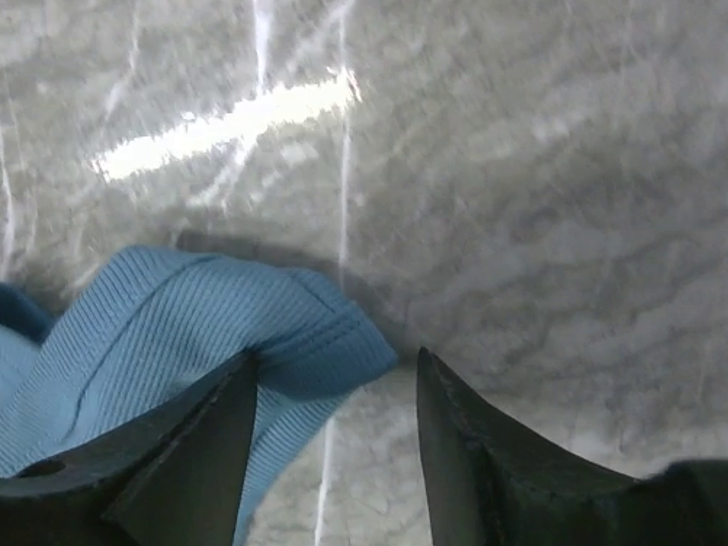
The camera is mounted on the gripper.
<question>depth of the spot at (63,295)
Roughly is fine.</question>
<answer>17 cm</answer>
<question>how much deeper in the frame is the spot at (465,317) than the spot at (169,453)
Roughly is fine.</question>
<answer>6 cm</answer>
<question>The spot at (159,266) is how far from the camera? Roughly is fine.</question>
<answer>14 cm</answer>
